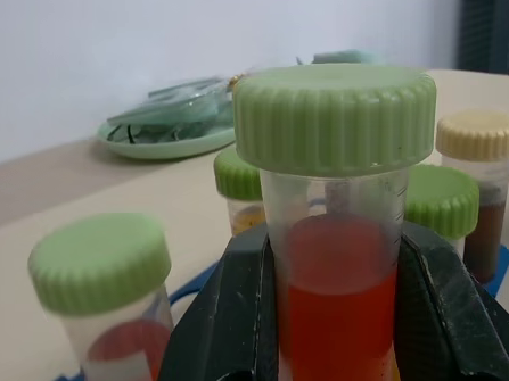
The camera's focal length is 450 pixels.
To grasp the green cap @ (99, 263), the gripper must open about 3 cm.
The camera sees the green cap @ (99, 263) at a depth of 11 cm.
